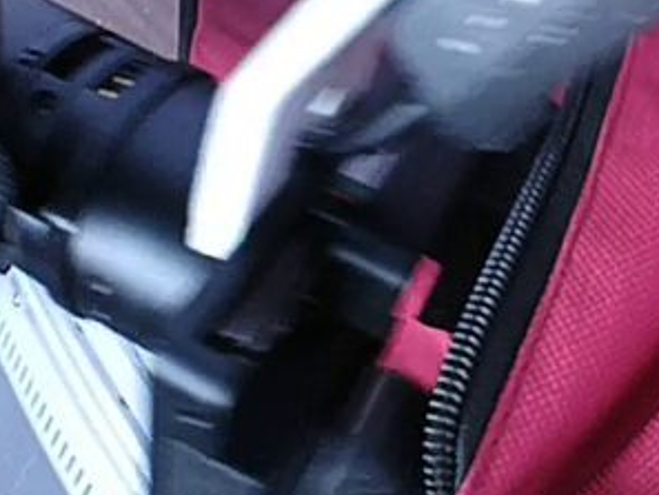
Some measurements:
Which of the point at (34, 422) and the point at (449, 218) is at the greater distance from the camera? The point at (34, 422) is further.
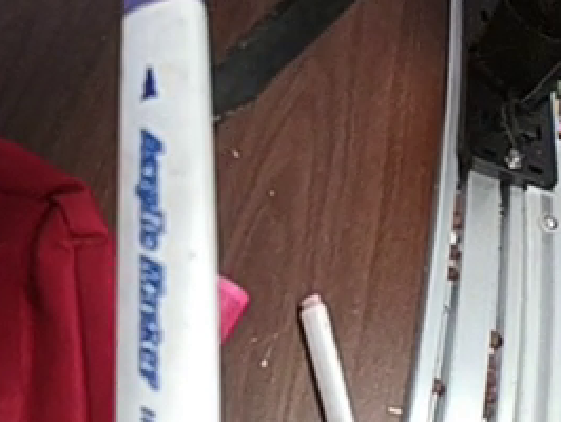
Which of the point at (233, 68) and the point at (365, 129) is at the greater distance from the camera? The point at (365, 129) is further.
